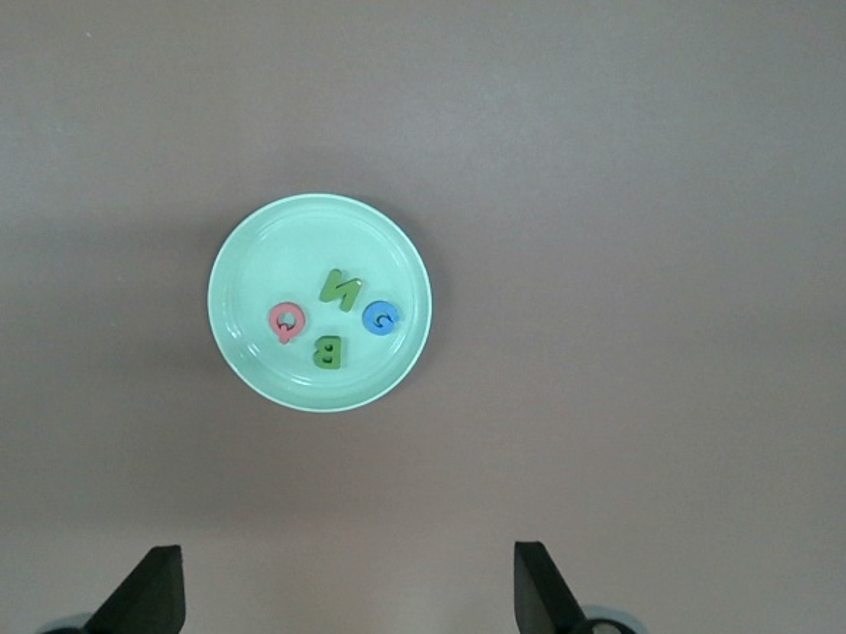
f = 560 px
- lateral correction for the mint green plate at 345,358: left
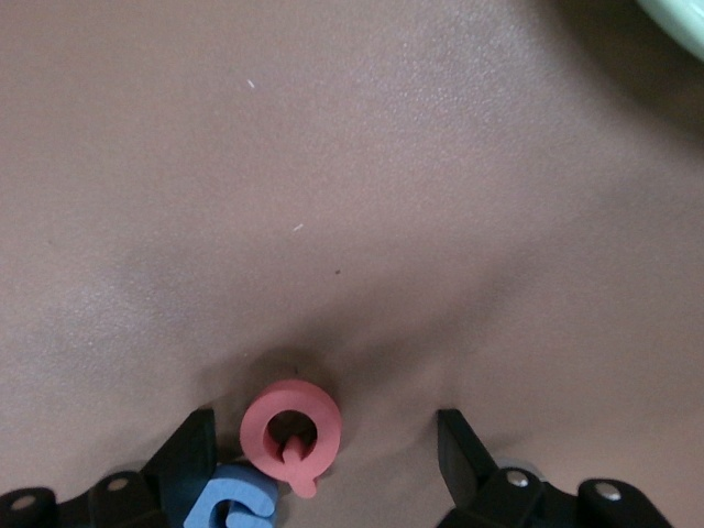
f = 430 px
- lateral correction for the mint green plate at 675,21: right
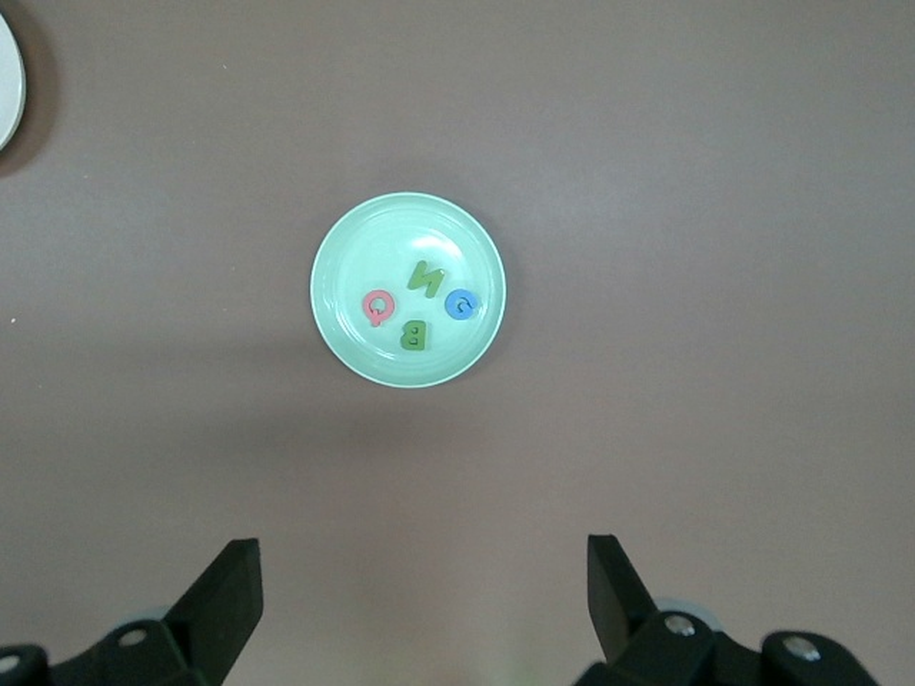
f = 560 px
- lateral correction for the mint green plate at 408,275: left
